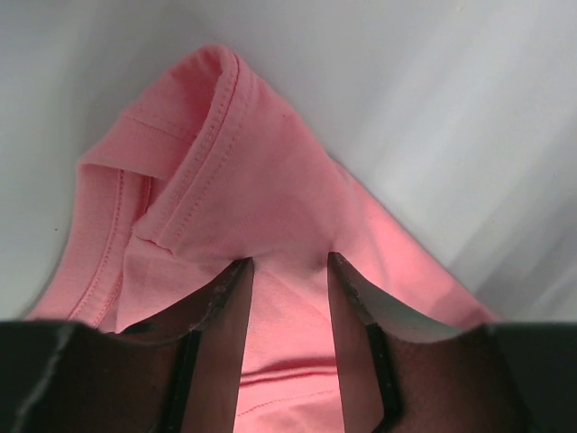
- How much space is there between your fingertips and the cloth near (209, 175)? Round it. Don't use digits.
- Five centimetres
